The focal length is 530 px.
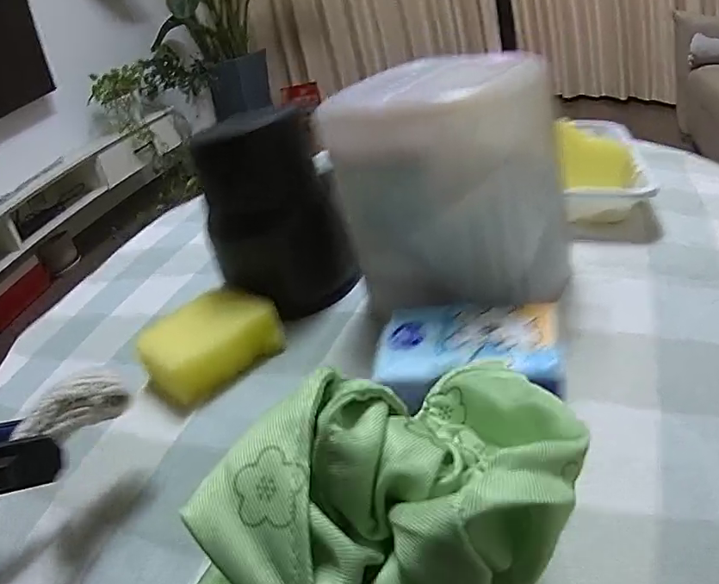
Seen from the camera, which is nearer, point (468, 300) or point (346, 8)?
point (468, 300)

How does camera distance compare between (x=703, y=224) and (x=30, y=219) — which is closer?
(x=703, y=224)

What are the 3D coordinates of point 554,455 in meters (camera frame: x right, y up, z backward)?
(0.034, -0.027, -0.085)

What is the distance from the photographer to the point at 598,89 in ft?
8.31

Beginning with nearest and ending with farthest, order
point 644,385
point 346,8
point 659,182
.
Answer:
point 644,385 < point 659,182 < point 346,8

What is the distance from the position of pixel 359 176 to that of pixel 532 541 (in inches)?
7.15

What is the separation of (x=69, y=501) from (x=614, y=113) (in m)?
2.69

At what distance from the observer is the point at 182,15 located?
6.772ft

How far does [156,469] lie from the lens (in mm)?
222

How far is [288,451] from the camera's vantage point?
0.283 feet

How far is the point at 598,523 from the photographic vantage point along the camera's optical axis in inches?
5.96

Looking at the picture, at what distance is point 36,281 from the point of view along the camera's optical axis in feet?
5.97

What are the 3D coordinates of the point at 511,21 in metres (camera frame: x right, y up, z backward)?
(0.767, 1.507, -2.503)

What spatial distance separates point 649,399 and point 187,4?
2.48 meters

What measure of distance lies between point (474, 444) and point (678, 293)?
0.738ft

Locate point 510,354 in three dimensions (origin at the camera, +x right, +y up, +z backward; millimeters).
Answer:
(57, -23, -195)

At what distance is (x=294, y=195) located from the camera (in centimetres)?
28.4

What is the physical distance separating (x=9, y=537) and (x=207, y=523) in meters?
0.21

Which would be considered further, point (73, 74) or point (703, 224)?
point (73, 74)

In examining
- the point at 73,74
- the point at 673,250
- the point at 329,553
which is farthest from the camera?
the point at 73,74

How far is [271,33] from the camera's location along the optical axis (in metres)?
2.98

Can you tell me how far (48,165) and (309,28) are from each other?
1684 mm

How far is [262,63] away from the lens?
277.4 centimetres
